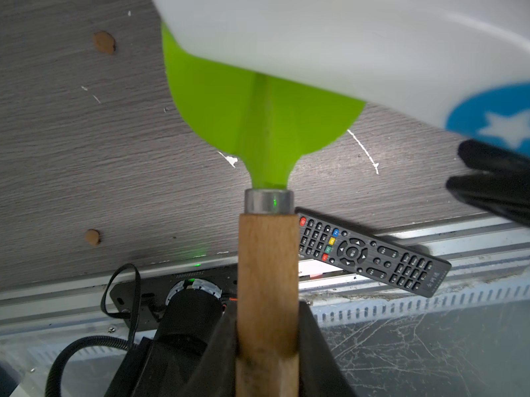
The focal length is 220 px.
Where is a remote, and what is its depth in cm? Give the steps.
Location: (369, 254)
Endpoints: (361, 275), (374, 238)
Size in the image = sqrt((374 - 361)^2 + (275 - 238)^2) = 39 px
Real size ≈ 4.2 cm
Distance from the camera = focal length * real size / size in the image = 220 * 4.2 / 39 = 23.7 cm
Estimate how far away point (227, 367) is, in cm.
6.1
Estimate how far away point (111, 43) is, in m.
0.168
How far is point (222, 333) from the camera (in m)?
0.074
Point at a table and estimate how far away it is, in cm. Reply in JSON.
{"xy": [25, 137], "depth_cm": 19.4}
